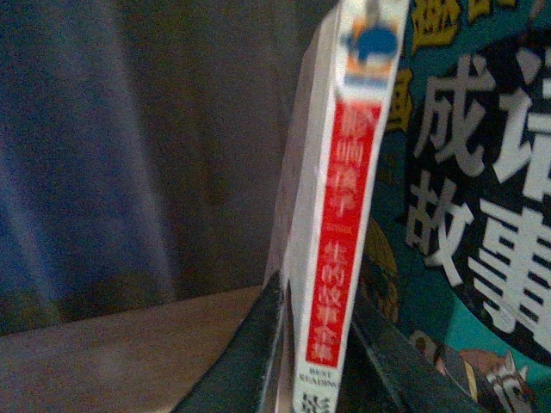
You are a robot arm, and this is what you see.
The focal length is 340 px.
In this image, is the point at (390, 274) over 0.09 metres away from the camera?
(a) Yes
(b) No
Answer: a
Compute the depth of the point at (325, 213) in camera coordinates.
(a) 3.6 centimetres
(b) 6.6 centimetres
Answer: b
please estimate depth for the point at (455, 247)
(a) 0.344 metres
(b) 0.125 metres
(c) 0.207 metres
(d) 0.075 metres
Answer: b
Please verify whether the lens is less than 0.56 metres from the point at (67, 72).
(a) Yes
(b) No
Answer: a
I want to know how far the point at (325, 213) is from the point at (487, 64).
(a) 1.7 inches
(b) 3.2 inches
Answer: b
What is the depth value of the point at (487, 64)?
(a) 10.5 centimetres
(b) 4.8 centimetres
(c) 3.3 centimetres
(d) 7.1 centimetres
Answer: a
